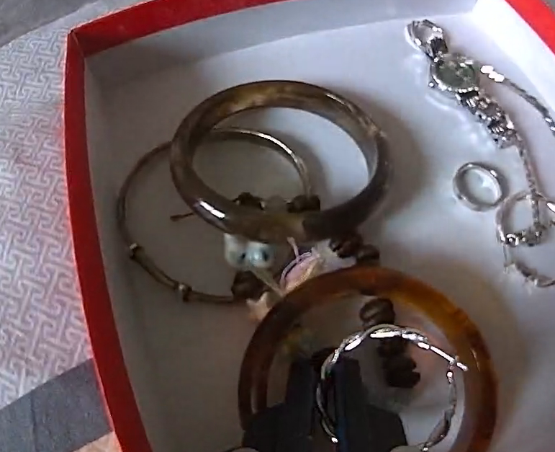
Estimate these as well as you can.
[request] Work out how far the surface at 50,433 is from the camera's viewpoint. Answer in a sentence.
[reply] Its depth is about 0.115 m.
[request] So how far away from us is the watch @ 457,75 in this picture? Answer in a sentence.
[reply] The watch @ 457,75 sits about 0.174 m away.
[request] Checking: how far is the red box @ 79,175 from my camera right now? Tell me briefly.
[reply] 0.125 m or so.
